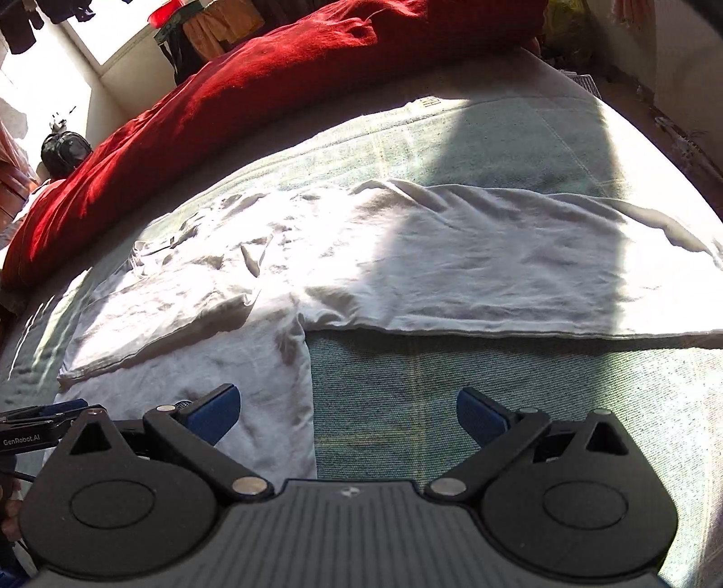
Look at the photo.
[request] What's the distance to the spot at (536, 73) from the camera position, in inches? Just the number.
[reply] 14.2
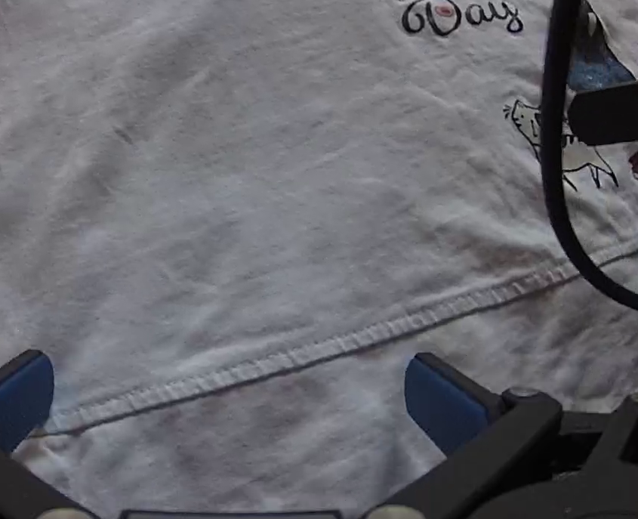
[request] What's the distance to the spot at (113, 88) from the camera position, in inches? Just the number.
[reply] 7.0
